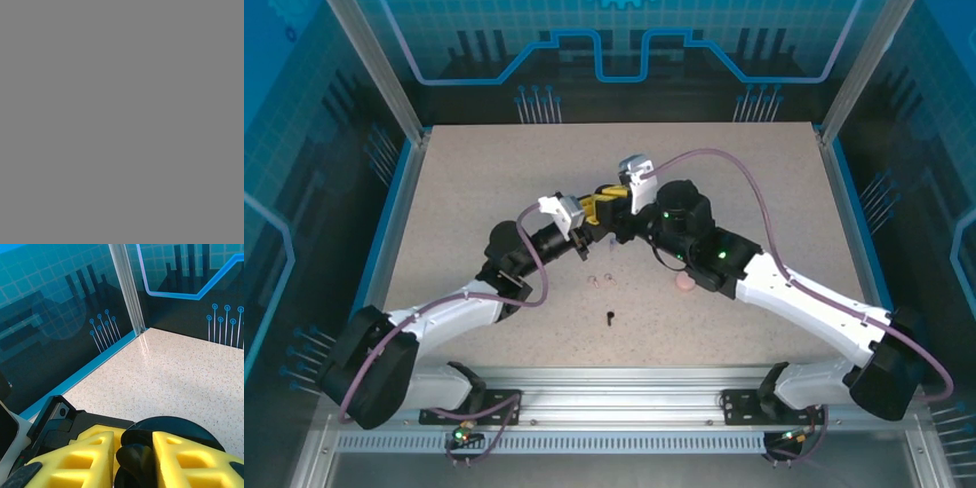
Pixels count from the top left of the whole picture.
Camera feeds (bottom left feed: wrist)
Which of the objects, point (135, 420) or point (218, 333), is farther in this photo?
point (218, 333)

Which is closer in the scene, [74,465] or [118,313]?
[74,465]

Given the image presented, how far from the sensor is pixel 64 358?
718 mm

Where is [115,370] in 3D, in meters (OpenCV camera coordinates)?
(-0.021, 0.015, 0.682)

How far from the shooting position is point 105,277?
724 millimetres

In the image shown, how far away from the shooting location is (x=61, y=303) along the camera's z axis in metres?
0.65

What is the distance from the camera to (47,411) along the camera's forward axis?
141 millimetres

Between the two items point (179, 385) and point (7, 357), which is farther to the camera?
point (7, 357)

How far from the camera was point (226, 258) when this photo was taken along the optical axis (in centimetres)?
48.0

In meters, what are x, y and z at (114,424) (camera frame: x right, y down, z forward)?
(-0.004, 0.034, 0.117)

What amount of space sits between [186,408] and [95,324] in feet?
1.51

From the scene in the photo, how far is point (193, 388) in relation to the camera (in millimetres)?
520

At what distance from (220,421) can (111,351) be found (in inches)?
19.41

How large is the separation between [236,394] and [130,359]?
1.169 ft

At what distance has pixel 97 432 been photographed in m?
0.11

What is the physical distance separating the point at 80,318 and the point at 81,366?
0.602ft

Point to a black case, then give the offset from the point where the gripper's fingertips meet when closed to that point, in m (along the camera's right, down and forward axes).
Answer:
(170, 426), offset (0.017, -0.008, -0.003)

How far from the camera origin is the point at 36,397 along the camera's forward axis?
693 mm
